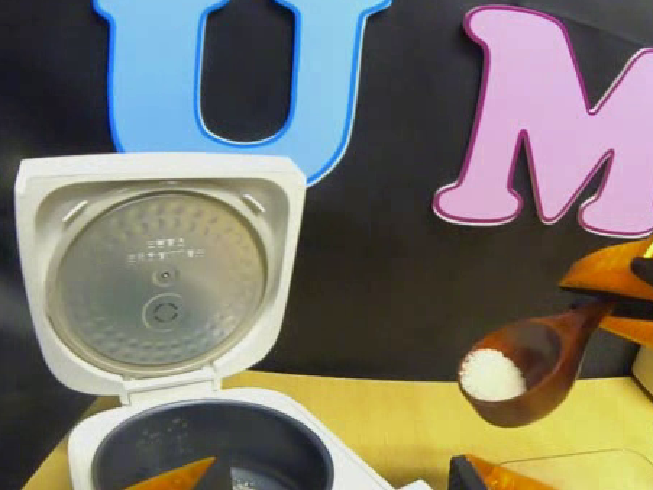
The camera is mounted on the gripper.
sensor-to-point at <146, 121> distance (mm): 508
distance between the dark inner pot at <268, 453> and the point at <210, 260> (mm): 235
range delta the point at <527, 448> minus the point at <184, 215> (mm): 208
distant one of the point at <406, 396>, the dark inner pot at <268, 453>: point at <406, 396>
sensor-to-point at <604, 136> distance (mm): 515
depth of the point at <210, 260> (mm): 407
